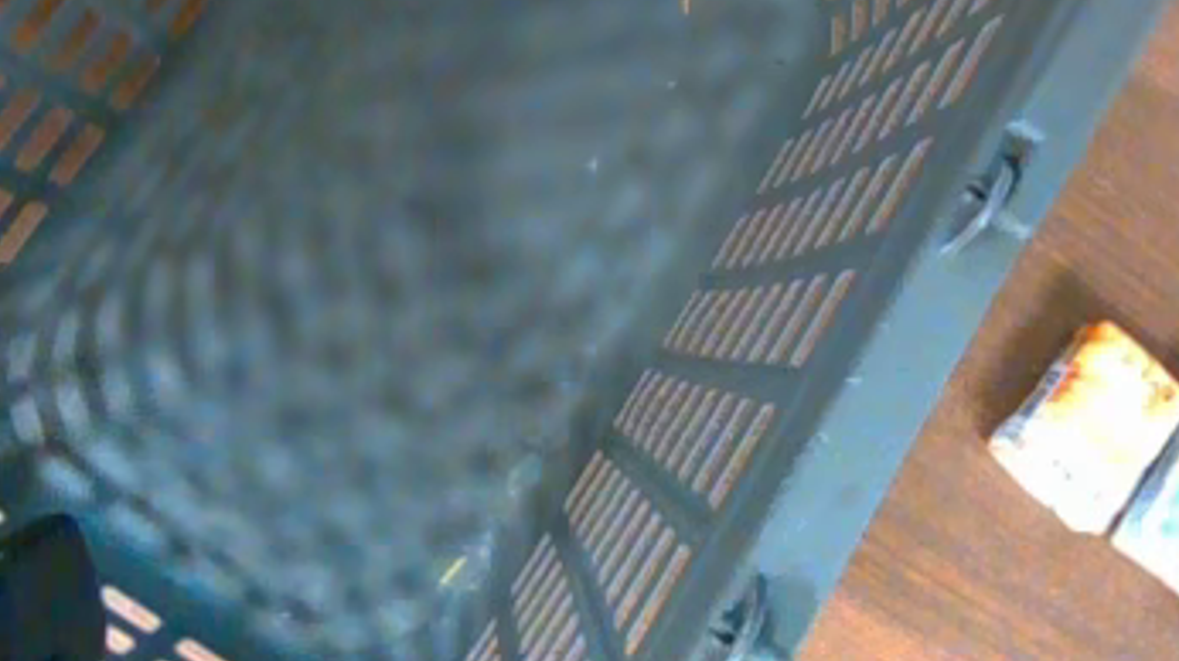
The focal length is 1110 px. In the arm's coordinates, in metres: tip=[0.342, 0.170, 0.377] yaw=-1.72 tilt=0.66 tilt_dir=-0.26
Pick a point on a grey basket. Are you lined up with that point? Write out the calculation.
Grey basket: pixel (403, 281)
Where the gripper would land, going straight down: (576, 439)
Offset right in the picture: about -0.072 m
Offset up in the picture: about 0.063 m
Picture right, in the arm's axes = (cos(yaw), sin(yaw)) = (cos(-1.72), sin(-1.72)) = (-0.149, -0.989)
Picture up, in the arm's axes = (-sin(yaw), cos(yaw)) = (0.989, -0.149)
Move = offset right * picture right + offset up * picture up = -0.072 * (-0.149, -0.989) + 0.063 * (0.989, -0.149) = (0.073, 0.062) m
Target = tip + move = (0.342, 0.170) + (0.073, 0.062) = (0.415, 0.232) m
Length of the move = sqrt(0.073^2 + 0.062^2) = 0.096 m
Lined up (within 0.02 m)? 0.096 >= 0.02, so no
